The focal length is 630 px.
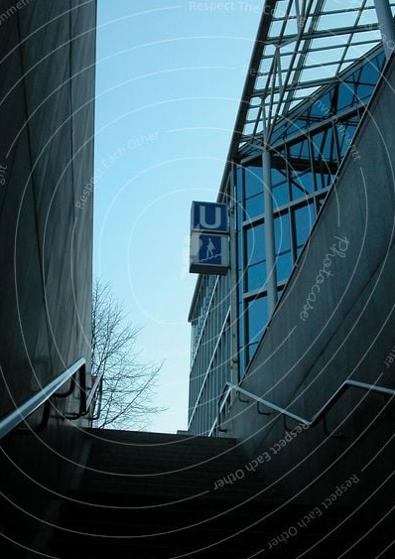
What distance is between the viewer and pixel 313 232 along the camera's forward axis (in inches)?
261

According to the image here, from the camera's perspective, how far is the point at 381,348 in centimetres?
475

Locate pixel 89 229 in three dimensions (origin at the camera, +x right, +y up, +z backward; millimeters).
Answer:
(-1530, 704, -8992)

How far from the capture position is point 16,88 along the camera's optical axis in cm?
307

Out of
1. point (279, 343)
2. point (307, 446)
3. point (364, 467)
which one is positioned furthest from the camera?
point (279, 343)

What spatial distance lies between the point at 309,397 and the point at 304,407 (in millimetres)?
152

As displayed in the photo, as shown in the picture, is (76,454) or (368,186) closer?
(368,186)

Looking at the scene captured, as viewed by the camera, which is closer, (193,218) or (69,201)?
(69,201)

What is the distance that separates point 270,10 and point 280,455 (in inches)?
443

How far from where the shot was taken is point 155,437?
7.65 m

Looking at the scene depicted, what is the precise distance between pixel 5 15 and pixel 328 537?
330 centimetres

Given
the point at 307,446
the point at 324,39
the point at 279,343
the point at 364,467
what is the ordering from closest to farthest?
the point at 364,467, the point at 307,446, the point at 279,343, the point at 324,39

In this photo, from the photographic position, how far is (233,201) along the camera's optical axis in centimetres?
1953

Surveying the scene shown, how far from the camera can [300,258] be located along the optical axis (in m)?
6.96

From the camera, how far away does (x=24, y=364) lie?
3.79 meters

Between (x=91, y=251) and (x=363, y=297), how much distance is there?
568 cm

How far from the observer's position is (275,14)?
1469 cm

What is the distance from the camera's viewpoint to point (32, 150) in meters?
3.62

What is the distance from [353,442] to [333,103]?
576 inches

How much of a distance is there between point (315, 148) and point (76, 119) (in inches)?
513

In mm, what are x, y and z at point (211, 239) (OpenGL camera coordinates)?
(361, 998, -15974)

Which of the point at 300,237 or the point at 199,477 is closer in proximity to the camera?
the point at 199,477

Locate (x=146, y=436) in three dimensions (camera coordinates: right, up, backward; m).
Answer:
(-0.63, -1.93, -7.79)
